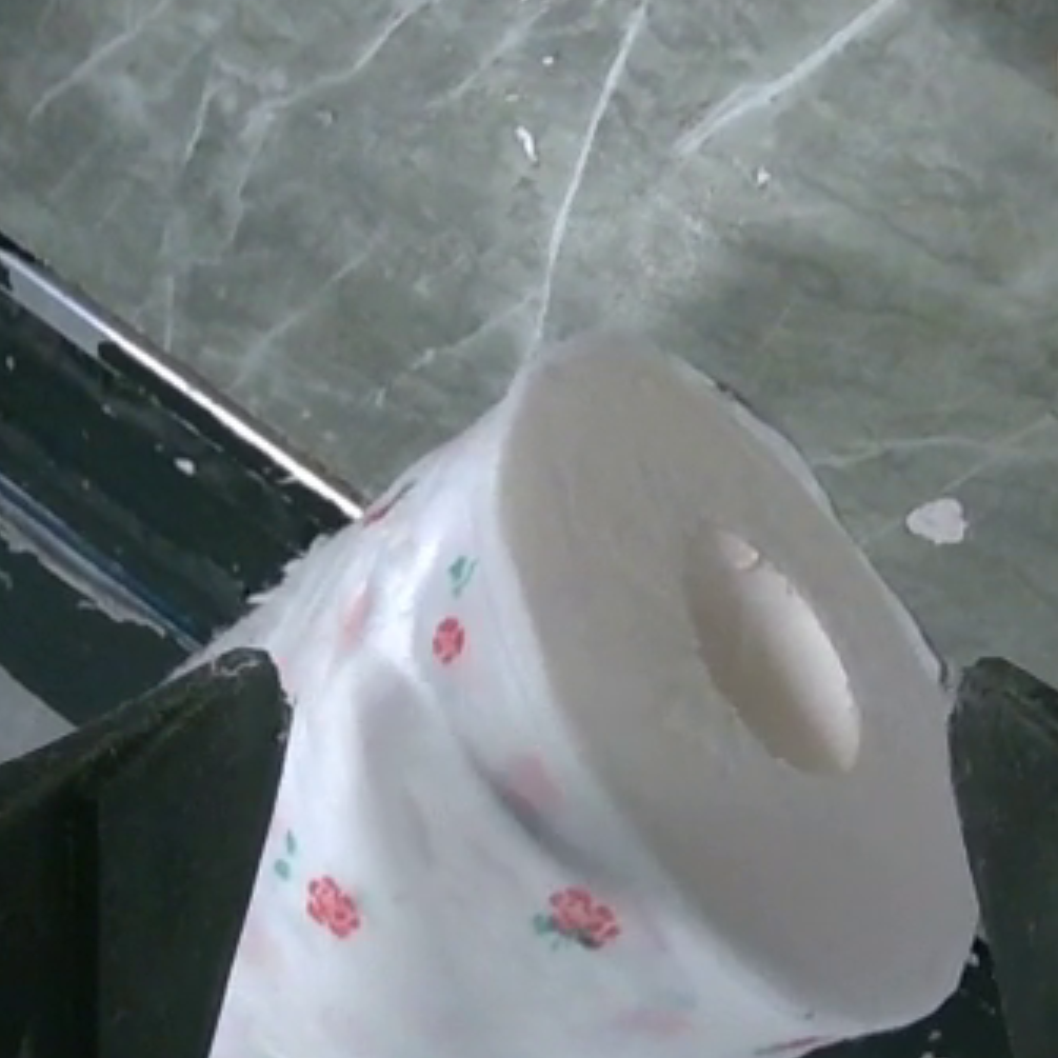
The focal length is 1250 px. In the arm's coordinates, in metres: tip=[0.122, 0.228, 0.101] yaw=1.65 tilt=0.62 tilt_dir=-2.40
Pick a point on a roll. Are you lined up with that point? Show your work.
Roll: pixel (614, 851)
Spot straight below the gripper: (850, 433)
Gap right in the picture: about 0.000 m
Gap up in the picture: about -0.021 m
Picture right, in the arm's axes = (cos(yaw), sin(yaw)) = (cos(1.65), sin(1.65)) = (-0.079, 0.997)
Picture up, in the arm's axes = (-sin(yaw), cos(yaw)) = (-0.997, -0.079)
Move = gap right * picture right + gap up * picture up = 0.000 * (-0.079, 0.997) + (-0.021) * (-0.997, -0.079) = (0.021, 0.002) m
Target = tip + move = (0.122, 0.228) + (0.021, 0.002) = (0.143, 0.230) m
Length of the move = sqrt(0.021^2 + 0.002^2) = 0.021 m
Lined up (within 0.02 m)? 0.021 >= 0.02, so no
